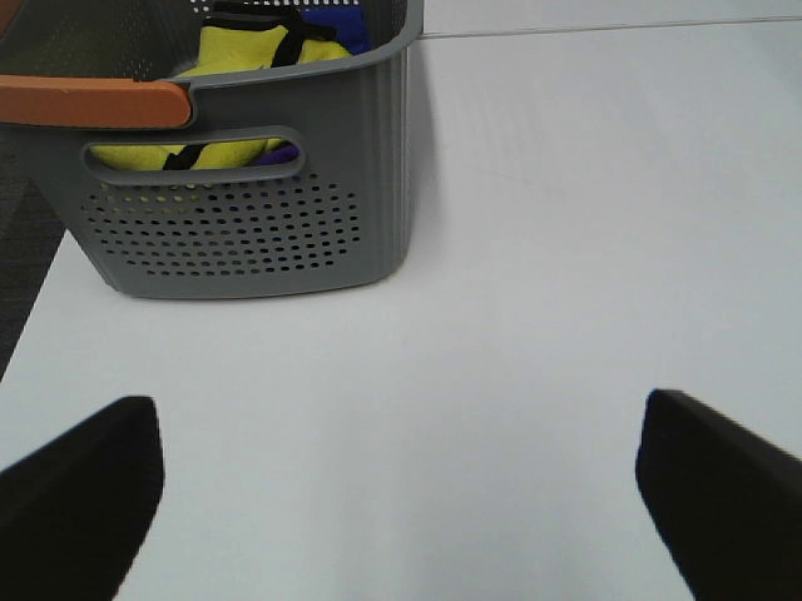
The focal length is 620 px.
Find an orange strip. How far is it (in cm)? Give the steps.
Location: (94, 100)
Endpoints: (94, 128), (96, 78)
Span in the image = √((96 - 94)² + (128 - 78)²) = 50 px
True span ≈ 2.4 cm
Distance from the camera = focal length · true span / span in the image = 620 · 2.4 / 50 = 29.8 cm
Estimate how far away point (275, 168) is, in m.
0.34
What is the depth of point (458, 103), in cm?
57.1
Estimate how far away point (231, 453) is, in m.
0.37
